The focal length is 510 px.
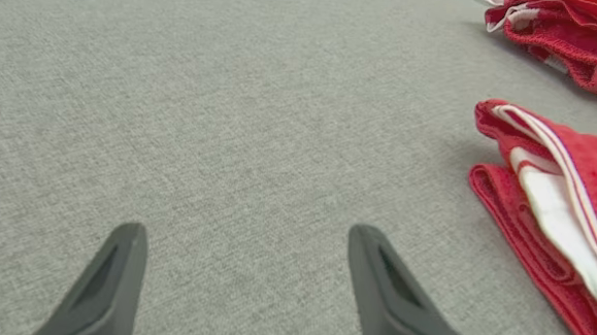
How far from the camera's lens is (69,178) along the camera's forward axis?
0.17 meters

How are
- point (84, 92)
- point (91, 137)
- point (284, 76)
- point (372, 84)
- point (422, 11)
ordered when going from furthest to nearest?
point (422, 11)
point (372, 84)
point (284, 76)
point (84, 92)
point (91, 137)

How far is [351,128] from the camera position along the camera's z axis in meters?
0.25

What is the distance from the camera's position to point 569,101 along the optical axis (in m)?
0.37

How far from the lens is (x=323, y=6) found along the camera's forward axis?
0.39 meters

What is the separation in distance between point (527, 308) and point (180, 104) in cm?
16.2

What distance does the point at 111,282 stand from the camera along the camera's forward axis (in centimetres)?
8.1

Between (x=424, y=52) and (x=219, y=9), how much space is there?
0.473ft

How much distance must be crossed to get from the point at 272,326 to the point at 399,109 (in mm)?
167

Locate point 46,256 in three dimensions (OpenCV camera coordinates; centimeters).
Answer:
(-7.4, 2.6, 14.0)

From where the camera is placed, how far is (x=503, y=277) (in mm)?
202

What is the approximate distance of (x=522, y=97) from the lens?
0.35m

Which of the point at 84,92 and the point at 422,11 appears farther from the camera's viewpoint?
the point at 422,11

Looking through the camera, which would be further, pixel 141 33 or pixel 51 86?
pixel 141 33

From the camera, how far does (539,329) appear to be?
18.8cm

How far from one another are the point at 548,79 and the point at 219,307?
13.35 inches

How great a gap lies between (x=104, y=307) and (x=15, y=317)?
0.07 metres

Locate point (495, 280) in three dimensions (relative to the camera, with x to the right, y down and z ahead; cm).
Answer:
(7.5, 4.3, 19.8)

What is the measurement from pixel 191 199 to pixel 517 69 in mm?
307

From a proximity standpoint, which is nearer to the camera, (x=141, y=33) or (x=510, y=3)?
(x=141, y=33)

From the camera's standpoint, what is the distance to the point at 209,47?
27.7 cm

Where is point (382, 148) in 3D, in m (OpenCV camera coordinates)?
(0.039, -0.009, 0.243)

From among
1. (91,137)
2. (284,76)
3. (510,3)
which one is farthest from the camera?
(510,3)
